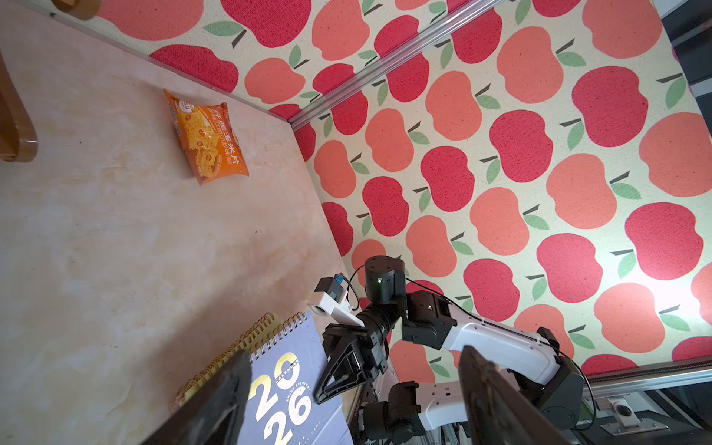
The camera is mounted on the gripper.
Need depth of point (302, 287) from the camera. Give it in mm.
Approx. 547 mm

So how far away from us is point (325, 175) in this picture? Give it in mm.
Approx. 867 mm

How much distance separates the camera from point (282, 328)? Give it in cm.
Approx. 30.6 cm

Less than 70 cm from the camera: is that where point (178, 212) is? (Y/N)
Y

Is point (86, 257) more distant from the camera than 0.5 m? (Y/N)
N

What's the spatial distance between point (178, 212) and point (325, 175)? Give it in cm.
Approx. 55.6 cm

